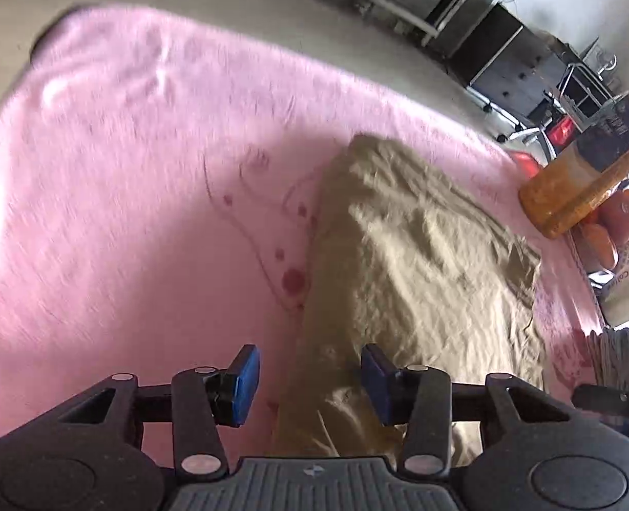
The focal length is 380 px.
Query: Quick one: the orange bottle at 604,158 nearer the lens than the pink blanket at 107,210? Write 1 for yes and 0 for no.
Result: 0
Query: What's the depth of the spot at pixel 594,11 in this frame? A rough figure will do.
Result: 1764 millimetres
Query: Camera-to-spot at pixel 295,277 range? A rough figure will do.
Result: 229 millimetres
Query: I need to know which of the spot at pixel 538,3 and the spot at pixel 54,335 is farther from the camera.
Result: the spot at pixel 538,3
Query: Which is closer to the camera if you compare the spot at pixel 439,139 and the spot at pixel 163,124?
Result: the spot at pixel 163,124
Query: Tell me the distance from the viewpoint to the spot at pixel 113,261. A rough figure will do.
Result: 180 millimetres
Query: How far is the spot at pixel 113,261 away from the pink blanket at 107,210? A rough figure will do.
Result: 34 millimetres
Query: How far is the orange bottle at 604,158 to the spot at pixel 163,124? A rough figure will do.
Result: 477 millimetres
